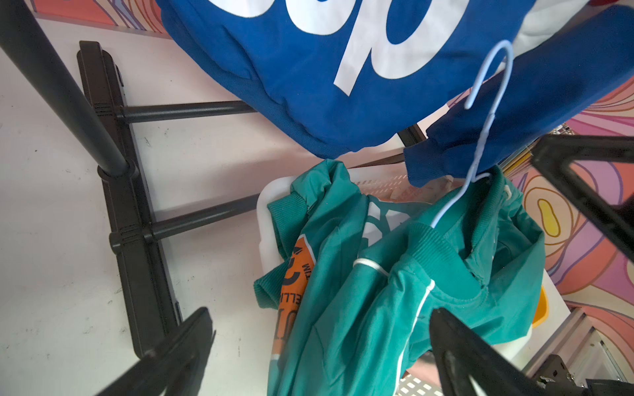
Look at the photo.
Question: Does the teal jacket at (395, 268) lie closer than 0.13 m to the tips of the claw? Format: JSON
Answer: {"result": true}

